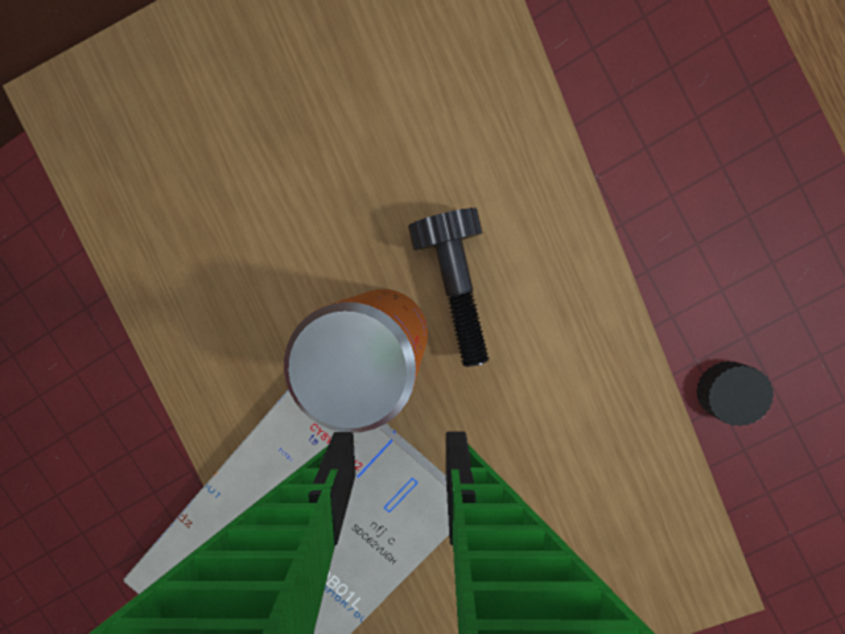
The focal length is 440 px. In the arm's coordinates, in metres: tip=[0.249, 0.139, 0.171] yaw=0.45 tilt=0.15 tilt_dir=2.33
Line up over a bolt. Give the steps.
Bolt: at (456, 274)
Where the gripper would land: (429, 343)
Gap right in the picture ≈ 0.020 m
Gap up in the picture ≈ 0.053 m
Picture right, in the arm's axes = (cos(yaw), sin(yaw)) = (cos(0.45), sin(0.45)) = (0.900, 0.435)
Picture up, in the arm's axes = (-sin(yaw), cos(yaw)) = (-0.435, 0.900)
Move = gap right × picture right + gap up × picture up = 0.020 × (0.900, 0.435) + 0.053 × (-0.435, 0.900) = (-0.005, 0.056) m
New position = tip + move = (0.249, 0.139) + (-0.005, 0.056) = (0.244, 0.195) m
Distance to move = √((-0.005)² + 0.056²) = 0.056 m
Lined up before the move (within 0.02 m)? 0.056 ≥ 0.02, so no
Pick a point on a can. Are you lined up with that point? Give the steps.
Can: at (357, 359)
Where the gripper would land: (429, 343)
Gap right in the picture ≈ -0.029 m
Gap up in the picture ≈ 0.014 m, after correcting for the viewing angle (in raw pixels, the point is below the landing spot)
Picture right, in the arm's axes = (cos(yaw), sin(yaw)) = (cos(0.45), sin(0.45)) = (0.900, 0.435)
Picture up, in the arm's axes = (-sin(yaw), cos(yaw)) = (-0.435, 0.900)
Move = gap right × picture right + gap up × picture up = -0.029 × (0.900, 0.435) + 0.014 × (-0.435, 0.900) = (-0.032, 0.000) m
New position = tip + move = (0.249, 0.139) + (-0.032, 0.000) = (0.217, 0.139) m
Distance to move = √((-0.032)² + 0.000²) = 0.032 m
Lined up (within 0.02 m)? 0.032 ≥ 0.02, so no
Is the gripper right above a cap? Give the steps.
Cap: at (734, 392)
Where the gripper would land: (429, 343)
Gap right in the picture ≈ 0.214 m
Gap up in the picture ≈ -0.032 m
Picture right, in the arm's axes = (cos(yaw), sin(yaw)) = (cos(0.45), sin(0.45)) = (0.900, 0.435)
Picture up, in the arm's axes = (-sin(yaw), cos(yaw)) = (-0.435, 0.900)
Move = gap right × picture right + gap up × picture up = 0.214 × (0.900, 0.435) + (-0.032) × (-0.435, 0.900) = (0.207, 0.064) m
New position = tip + move = (0.249, 0.139) + (0.207, 0.064) = (0.456, 0.203) m
Distance to move = √(0.207² + 0.064²) = 0.217 m
Lined up (within 0.02 m)? 0.217 ≥ 0.02, so no
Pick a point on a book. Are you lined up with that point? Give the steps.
Book: at (374, 523)
Where the gripper would land: (429, 343)
Gap right in the picture ≈ -0.042 m
Gap up in the picture ≈ -0.135 m
Picture right, in the arm's axes = (cos(yaw), sin(yaw)) = (cos(0.45), sin(0.45)) = (0.900, 0.435)
Picture up, in the arm's axes = (-sin(yaw), cos(yaw)) = (-0.435, 0.900)
Move = gap right × picture right + gap up × picture up = -0.042 × (0.900, 0.435) + (-0.135) × (-0.435, 0.900) = (0.021, -0.140) m
New position = tip + move = (0.249, 0.139) + (0.021, -0.140) = (0.270, -0.001) m
Distance to move = √(0.021² + (-0.140)²) = 0.142 m
Lined up (within 0.02 m)? 0.142 ≥ 0.02, so no
